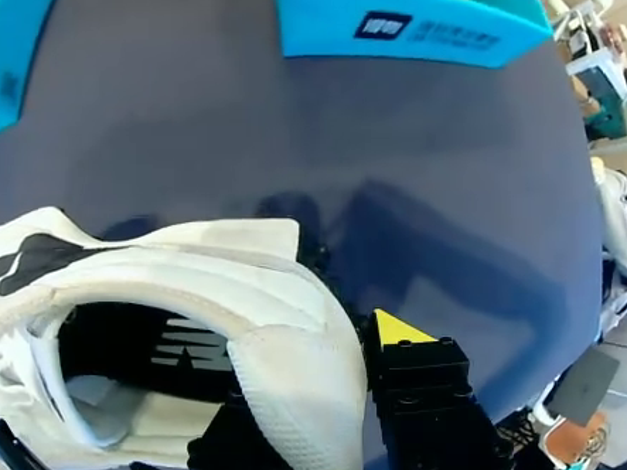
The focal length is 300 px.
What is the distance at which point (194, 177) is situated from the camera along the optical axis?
30.3 centimetres

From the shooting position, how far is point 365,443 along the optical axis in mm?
350

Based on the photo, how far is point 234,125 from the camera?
30.9 cm

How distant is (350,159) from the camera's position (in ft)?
1.10

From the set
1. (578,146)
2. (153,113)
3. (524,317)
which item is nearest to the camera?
(153,113)

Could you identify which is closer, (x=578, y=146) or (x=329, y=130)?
(x=329, y=130)

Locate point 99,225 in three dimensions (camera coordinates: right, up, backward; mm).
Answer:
(-250, 3, -282)

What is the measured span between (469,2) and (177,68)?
1.128ft

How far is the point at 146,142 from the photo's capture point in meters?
0.29

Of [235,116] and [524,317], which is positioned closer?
[235,116]

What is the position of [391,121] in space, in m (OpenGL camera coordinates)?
(0.096, 0.142, -0.344)

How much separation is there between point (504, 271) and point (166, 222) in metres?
0.46

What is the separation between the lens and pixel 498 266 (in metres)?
0.39

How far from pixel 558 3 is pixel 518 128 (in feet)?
5.88

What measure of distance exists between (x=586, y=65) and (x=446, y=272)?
124.0 cm

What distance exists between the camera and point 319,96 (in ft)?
1.07

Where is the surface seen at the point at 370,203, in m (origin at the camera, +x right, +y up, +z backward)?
(0.066, 0.037, -0.341)

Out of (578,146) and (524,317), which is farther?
(578,146)

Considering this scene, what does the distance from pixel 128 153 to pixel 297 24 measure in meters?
0.23

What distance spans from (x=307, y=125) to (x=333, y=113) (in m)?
0.04

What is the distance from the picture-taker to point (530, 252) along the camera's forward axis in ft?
1.31

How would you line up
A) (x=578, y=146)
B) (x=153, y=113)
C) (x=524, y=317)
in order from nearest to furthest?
(x=153, y=113) → (x=524, y=317) → (x=578, y=146)

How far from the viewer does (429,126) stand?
1.165 ft
